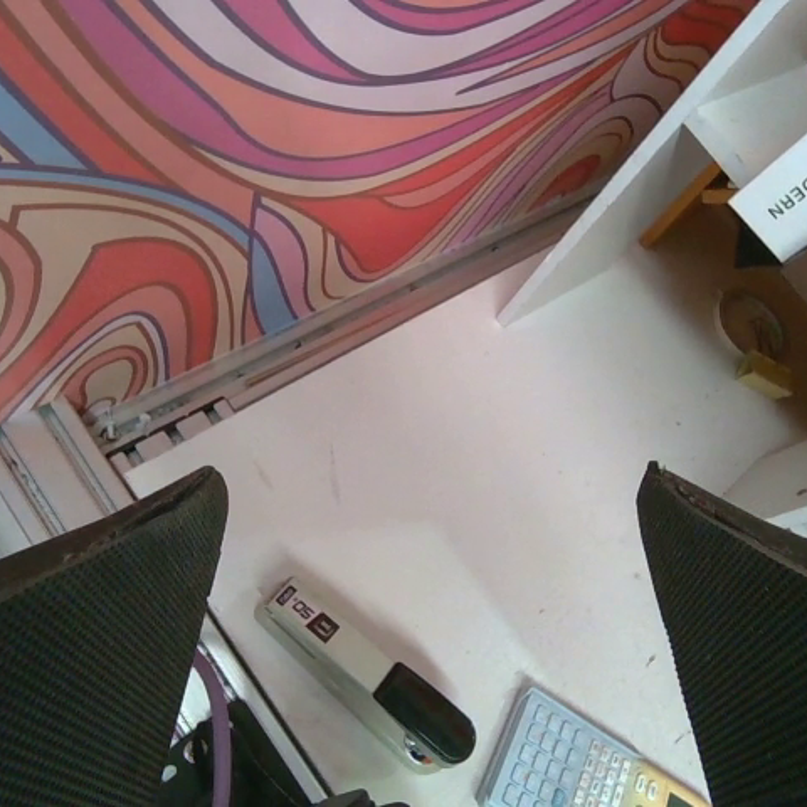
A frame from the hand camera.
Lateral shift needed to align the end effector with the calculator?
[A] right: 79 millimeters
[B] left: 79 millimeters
A
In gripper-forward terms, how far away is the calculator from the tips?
12 millimeters
